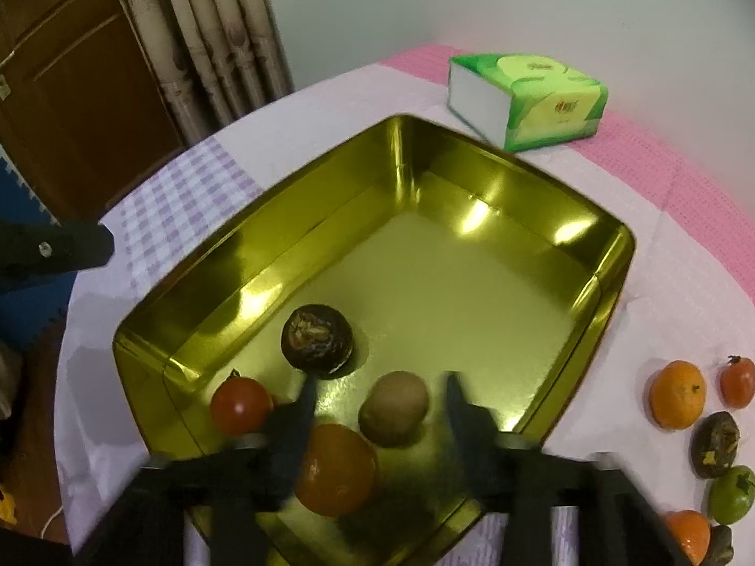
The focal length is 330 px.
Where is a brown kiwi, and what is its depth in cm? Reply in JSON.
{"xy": [394, 407], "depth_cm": 11.6}
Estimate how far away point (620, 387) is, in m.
0.14
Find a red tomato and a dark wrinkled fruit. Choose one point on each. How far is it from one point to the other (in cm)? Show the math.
Red tomato: at (240, 404), depth ≈ 13.2 cm
Dark wrinkled fruit: at (317, 341), depth ≈ 15.0 cm
Offset across the image ≈ 4.4 cm
Depth offset = 15.0 − 13.2 = 1.8 cm
Distance = √(offset across the image² + depth offset²) = √(4.4² + 1.8²) = 4.8 cm
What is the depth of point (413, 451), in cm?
13.9
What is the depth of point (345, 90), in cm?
34.0
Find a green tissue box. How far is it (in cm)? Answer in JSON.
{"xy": [529, 99], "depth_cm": 20.1}
